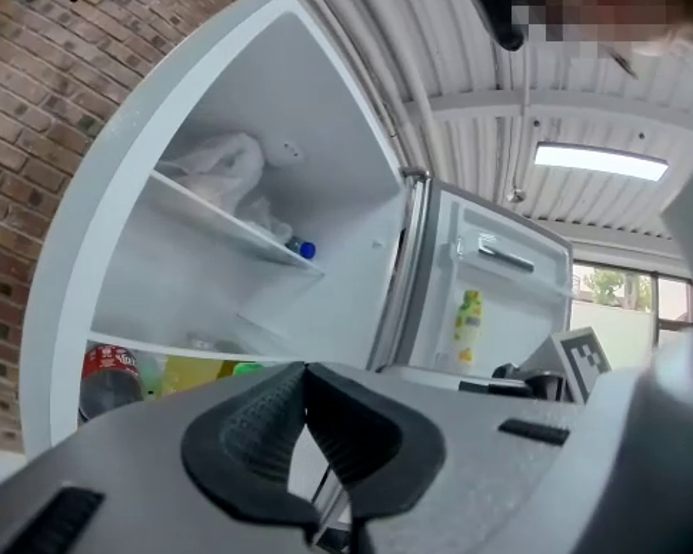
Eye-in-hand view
Operator: Depth estimate for pixel 425,309, please.
Robot: Close to 406 millimetres.
Operator: How far into the scene is pixel 267,89, counting from the camera?
Robot: It's about 255 millimetres away.
Operator: quick q: pixel 269,136 under 710 millimetres from the cam? Reply YES or NO.
Robot: YES.
